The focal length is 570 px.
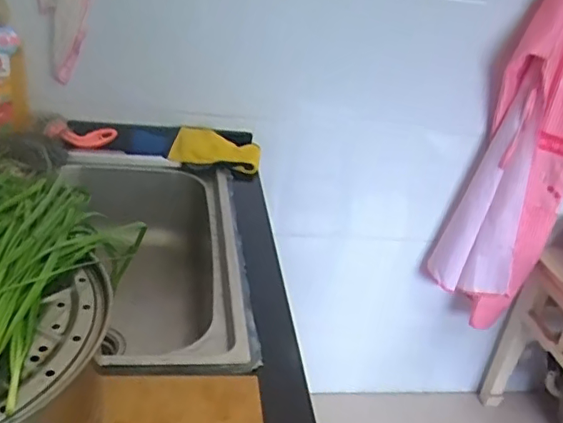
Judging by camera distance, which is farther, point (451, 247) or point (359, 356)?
point (359, 356)

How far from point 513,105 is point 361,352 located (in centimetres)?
78.2

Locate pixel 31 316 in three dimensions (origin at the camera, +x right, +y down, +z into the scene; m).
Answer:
(-0.189, 0.080, 0.429)

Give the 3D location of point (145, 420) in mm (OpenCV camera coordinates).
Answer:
(-135, 207, 562)

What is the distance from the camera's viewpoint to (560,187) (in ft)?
4.53

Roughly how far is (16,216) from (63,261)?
5.6 centimetres

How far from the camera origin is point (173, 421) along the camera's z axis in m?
0.57

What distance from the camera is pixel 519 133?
130.6cm

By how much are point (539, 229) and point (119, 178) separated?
3.250 ft

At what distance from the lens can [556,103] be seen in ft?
4.05

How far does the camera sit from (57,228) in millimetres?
496

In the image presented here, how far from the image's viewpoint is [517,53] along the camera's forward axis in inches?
45.28

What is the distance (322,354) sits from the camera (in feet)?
5.28

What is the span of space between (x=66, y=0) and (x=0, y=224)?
77.4 cm

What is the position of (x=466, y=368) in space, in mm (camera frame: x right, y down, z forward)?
(539, 456, 1650)

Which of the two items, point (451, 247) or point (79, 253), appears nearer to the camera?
point (79, 253)

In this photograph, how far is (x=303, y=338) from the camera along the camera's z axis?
1.59 metres

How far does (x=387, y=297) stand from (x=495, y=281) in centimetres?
27.8

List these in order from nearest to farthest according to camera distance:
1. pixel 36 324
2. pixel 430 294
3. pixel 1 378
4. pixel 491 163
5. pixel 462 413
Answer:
pixel 1 378, pixel 36 324, pixel 491 163, pixel 430 294, pixel 462 413

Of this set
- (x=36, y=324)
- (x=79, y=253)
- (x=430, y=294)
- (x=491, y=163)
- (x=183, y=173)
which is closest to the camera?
(x=36, y=324)

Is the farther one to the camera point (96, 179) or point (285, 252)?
point (285, 252)

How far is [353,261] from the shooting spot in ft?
4.72

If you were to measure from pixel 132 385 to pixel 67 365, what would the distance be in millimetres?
221
